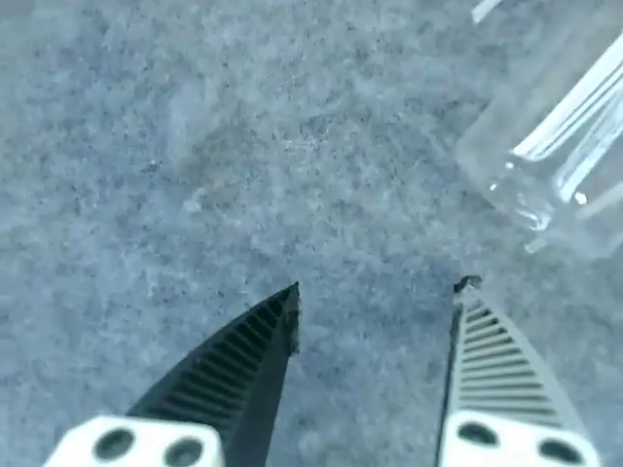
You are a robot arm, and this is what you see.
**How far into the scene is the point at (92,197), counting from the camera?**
14.7 centimetres

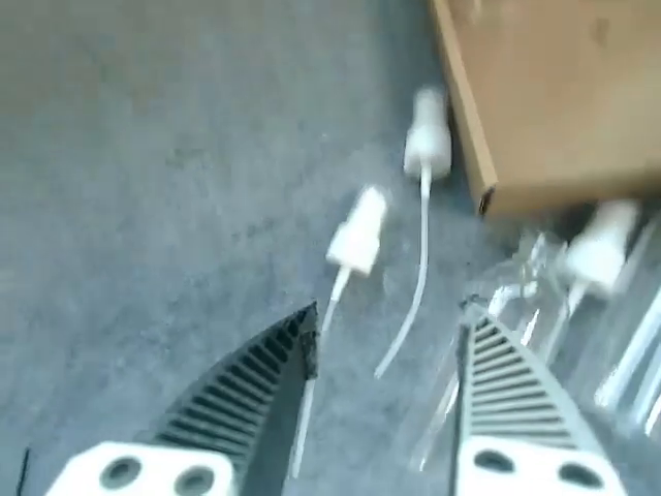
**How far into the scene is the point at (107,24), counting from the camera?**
31.3 centimetres

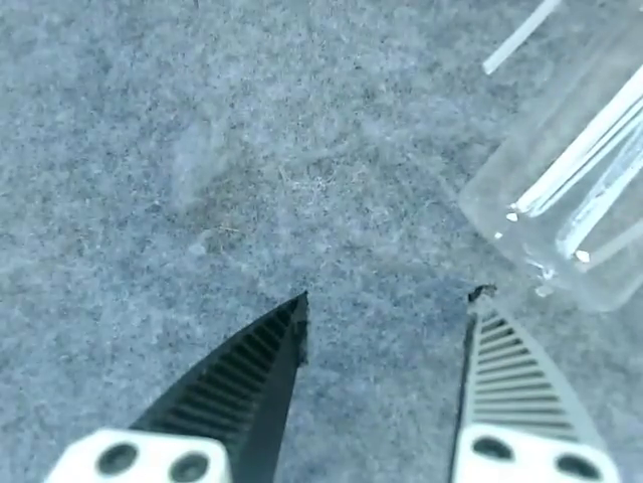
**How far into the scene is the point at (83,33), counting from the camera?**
15.0 centimetres

